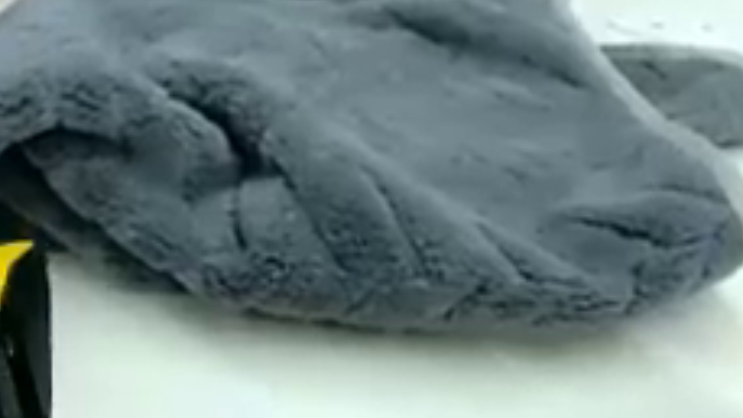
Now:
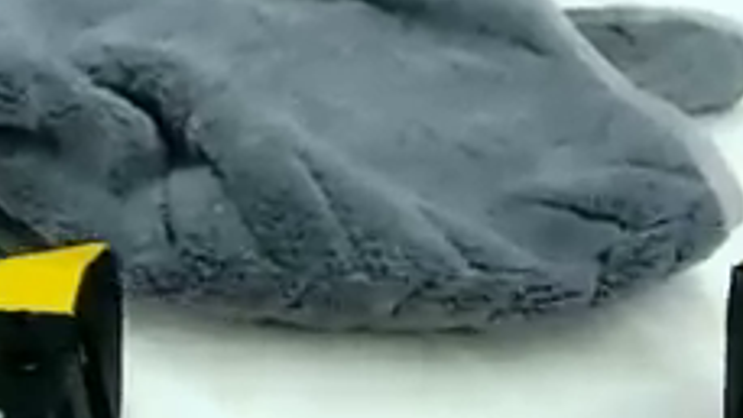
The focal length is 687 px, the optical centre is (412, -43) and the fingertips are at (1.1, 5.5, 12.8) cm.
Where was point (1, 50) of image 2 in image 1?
[82, 61]
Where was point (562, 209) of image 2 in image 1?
[602, 227]
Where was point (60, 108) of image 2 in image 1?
[140, 118]
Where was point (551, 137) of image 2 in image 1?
[590, 162]
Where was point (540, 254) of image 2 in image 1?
[581, 267]
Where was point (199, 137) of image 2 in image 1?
[273, 151]
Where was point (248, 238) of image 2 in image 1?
[318, 244]
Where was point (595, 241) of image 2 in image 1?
[630, 256]
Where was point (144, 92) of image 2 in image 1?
[216, 106]
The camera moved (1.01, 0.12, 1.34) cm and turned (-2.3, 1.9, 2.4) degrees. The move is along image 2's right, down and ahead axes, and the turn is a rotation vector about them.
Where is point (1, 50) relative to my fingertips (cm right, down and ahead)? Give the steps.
Same point in image 1: (82, 61)
Lens distortion: too large to triangulate
Depth ≈ 14.0 cm
Right of the camera ≈ -9.7 cm
Down from the camera ≈ 2.2 cm
Offset = (right, down, depth) − fingertips = (-9.7, 2.2, 14.0) − (1.1, 5.5, 12.8) = (-10.8, -3.3, 1.2) cm
Between the fingers? no
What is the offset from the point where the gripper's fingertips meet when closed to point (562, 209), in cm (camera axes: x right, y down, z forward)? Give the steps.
Same point in image 1: (602, 227)
Lens distortion: too large to triangulate
Depth ≈ 14.8 cm
Right of the camera ≈ 3.5 cm
Down from the camera ≈ 5.8 cm
Offset = (right, down, depth) − fingertips = (3.5, 5.8, 14.8) − (1.1, 5.5, 12.8) = (2.4, 0.3, 2.0) cm
Between the fingers? no
